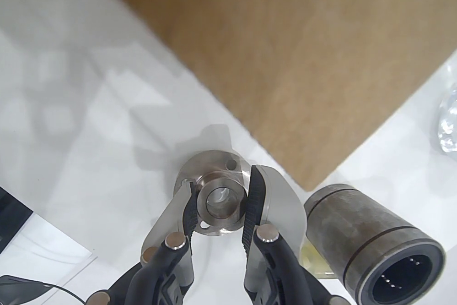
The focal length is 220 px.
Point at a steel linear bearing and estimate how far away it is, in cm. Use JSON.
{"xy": [369, 244], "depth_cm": 10.9}
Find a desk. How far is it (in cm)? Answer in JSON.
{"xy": [68, 111], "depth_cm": 12.6}
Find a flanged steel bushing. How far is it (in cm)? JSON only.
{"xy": [214, 171], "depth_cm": 11.8}
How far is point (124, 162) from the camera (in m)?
0.141
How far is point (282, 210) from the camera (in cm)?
9.3
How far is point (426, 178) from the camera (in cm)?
17.4
